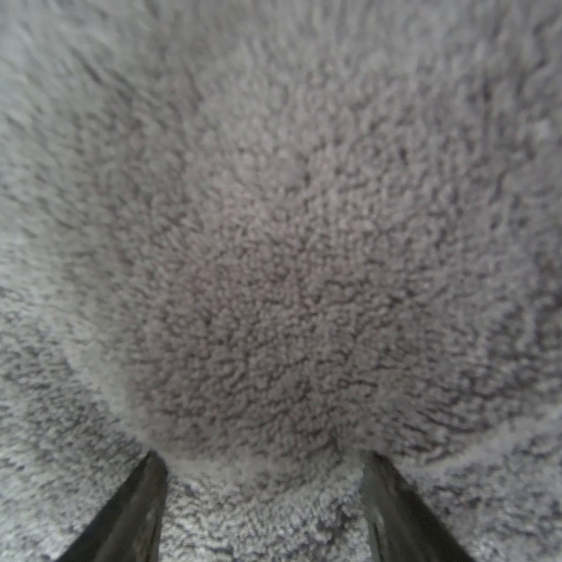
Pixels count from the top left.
Query: What horizontal-and-vertical displacement aligns the gripper with the folded grey towel seen at x=261, y=243?
Options: right 0.1 centimeters, up 5.8 centimeters | right 0.1 centimeters, down 5.8 centimeters
Result: right 0.1 centimeters, up 5.8 centimeters
Query: From the tips of the fingers, how far forward along the approach axis is the folded grey towel seen at x=261, y=243, in cm?
Result: 1.8 centimeters.
